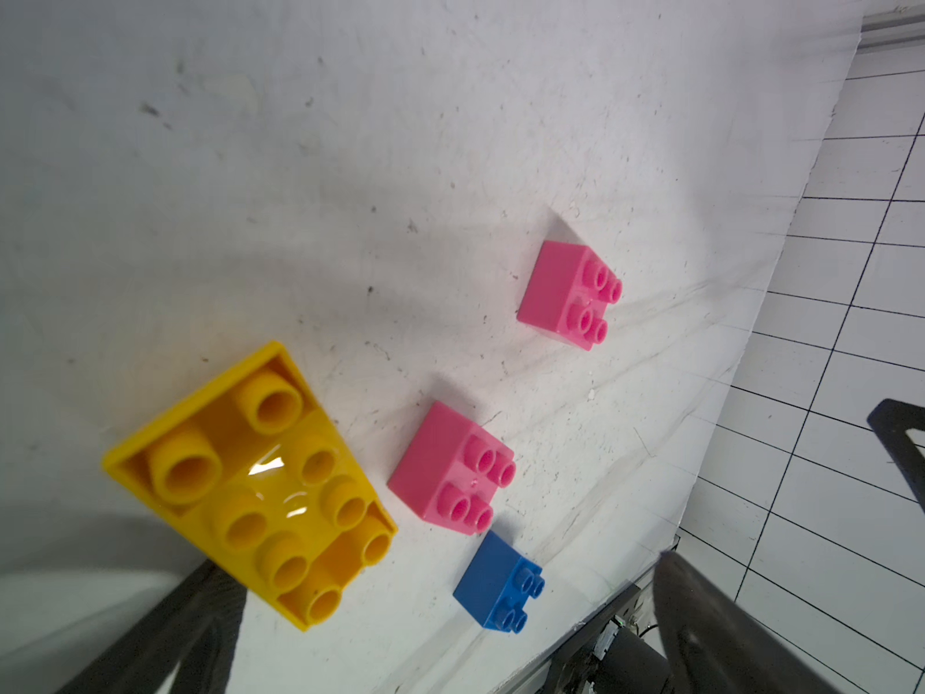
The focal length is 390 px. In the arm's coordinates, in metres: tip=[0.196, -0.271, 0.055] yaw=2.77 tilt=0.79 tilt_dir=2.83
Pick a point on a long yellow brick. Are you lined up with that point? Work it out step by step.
Long yellow brick: pixel (254, 487)
Going straight down, the gripper lands at: (403, 525)
Gap right in the picture ≈ -0.032 m
Gap up in the picture ≈ 0.034 m
Picture right, in the arm's axes = (cos(yaw), sin(yaw)) = (cos(2.77), sin(2.77)) = (-0.932, 0.363)
Picture up, in the arm's axes = (-sin(yaw), cos(yaw)) = (-0.363, -0.932)
Move = gap right × picture right + gap up × picture up = -0.032 × (-0.932, 0.363) + 0.034 × (-0.363, -0.932) = (0.017, -0.043) m
Target = tip + move = (0.196, -0.271) + (0.017, -0.043) = (0.213, -0.314) m
Distance to move = √(0.017² + (-0.043)²) = 0.046 m
Lined up (within 0.02 m)? 0.046 ≥ 0.02, so no
